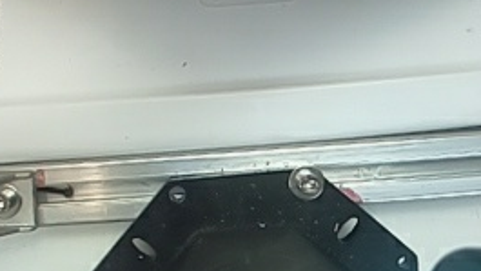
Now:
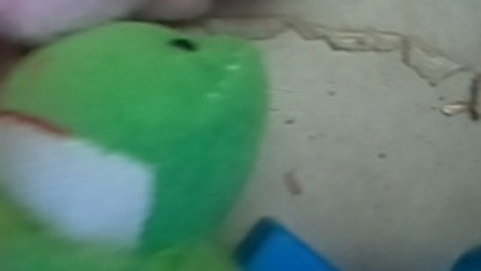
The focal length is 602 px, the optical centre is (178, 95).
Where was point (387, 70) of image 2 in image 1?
out of view
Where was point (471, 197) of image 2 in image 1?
out of view
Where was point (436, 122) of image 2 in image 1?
out of view
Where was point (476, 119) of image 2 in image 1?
out of view
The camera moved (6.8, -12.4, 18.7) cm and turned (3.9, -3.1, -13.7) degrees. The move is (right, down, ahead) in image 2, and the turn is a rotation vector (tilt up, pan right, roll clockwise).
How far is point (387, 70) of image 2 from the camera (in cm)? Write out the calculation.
Same point in image 1: out of view, so can't triangulate
Depth ≈ 9.9 cm
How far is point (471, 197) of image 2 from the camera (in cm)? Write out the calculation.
Same point in image 1: out of view, so can't triangulate
Depth ≈ 9.7 cm
